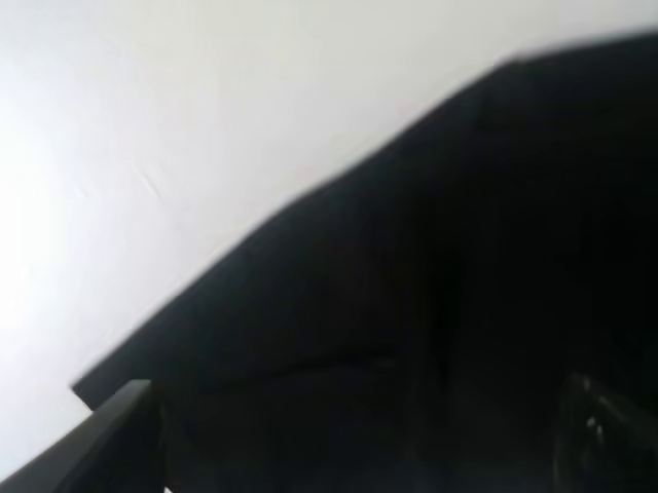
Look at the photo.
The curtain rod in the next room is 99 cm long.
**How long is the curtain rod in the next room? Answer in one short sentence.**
The curtain rod is 99 cm long.

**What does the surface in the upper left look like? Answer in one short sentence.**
It is a plain, pale surface with a bright glare on its left side.

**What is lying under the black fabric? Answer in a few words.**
A white surface.

**What's the camera depth reading for the table located at (154,123), in cm? Leave out the unit.**
18.8

**Tell me the distance between the camera and the shirt located at (432,308). Answer in cm. Leave out the unit.**
20.3

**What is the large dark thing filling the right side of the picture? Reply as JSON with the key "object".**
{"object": "black cloth"}

